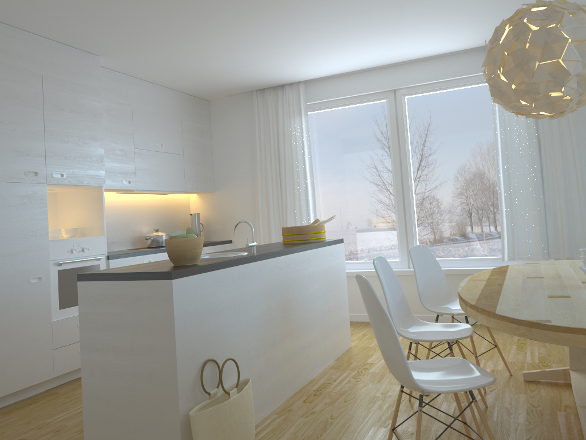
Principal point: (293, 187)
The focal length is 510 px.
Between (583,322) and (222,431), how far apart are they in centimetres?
160

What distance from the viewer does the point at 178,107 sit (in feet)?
19.0

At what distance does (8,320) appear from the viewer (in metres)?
3.49

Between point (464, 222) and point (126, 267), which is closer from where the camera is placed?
point (126, 267)

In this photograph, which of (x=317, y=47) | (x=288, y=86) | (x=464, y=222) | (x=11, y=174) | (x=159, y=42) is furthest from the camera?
(x=288, y=86)

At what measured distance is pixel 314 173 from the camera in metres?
5.86

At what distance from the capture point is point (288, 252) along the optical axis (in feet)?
11.4

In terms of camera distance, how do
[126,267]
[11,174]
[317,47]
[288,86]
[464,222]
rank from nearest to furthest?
[126,267] < [11,174] < [317,47] < [464,222] < [288,86]

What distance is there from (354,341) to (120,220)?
2701 millimetres

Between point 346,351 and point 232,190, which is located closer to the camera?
point 346,351

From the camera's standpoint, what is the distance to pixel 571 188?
4.61m

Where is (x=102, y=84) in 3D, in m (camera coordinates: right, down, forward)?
(-1.79, -0.97, 4.75)

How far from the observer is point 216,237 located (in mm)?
6282

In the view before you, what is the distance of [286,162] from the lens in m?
5.80

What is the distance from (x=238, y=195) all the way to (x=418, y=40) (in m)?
2.77

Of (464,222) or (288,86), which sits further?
(288,86)

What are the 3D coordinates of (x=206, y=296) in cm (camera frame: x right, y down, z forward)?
(-44, 55, 256)

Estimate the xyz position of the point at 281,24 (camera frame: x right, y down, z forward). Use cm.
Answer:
(-9, -130, 405)

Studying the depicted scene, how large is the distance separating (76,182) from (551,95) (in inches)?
137

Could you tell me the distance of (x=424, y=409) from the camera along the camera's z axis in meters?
2.94

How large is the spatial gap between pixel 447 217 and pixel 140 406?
3.73m

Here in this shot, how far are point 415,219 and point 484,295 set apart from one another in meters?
2.96

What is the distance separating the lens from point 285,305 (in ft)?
11.0
